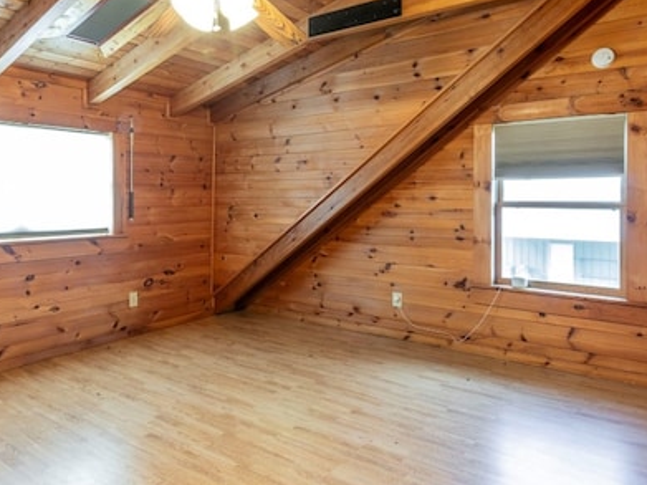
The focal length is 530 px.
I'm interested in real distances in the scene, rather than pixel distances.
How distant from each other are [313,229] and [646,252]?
240 cm

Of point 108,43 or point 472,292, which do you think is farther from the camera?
point 472,292

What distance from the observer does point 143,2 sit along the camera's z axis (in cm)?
315

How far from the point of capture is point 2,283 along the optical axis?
3614mm

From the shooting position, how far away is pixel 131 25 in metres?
3.37

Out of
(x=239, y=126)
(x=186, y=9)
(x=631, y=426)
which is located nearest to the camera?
(x=186, y=9)

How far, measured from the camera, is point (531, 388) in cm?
370

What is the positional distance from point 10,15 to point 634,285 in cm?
435

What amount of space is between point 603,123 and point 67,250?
160 inches

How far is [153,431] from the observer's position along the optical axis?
2.80 metres

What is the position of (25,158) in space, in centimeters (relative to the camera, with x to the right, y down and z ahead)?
(-230, -65, 380)

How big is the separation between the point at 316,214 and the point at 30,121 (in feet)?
7.99

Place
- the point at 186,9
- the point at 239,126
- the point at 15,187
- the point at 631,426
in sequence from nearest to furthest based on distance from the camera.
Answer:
the point at 186,9 → the point at 631,426 → the point at 15,187 → the point at 239,126

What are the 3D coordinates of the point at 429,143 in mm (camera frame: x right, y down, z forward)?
(843, -815, 4481)

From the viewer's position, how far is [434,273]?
14.9 feet

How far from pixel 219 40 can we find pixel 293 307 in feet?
8.75

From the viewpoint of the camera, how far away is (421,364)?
409 centimetres

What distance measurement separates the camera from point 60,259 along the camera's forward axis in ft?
13.1

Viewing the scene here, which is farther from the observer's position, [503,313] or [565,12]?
[503,313]

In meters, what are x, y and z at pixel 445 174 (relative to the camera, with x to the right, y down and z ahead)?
(0.96, -0.55, 4.44)

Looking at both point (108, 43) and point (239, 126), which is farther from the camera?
point (239, 126)

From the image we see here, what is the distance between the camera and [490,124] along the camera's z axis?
13.8ft

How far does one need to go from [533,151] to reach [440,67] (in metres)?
0.93
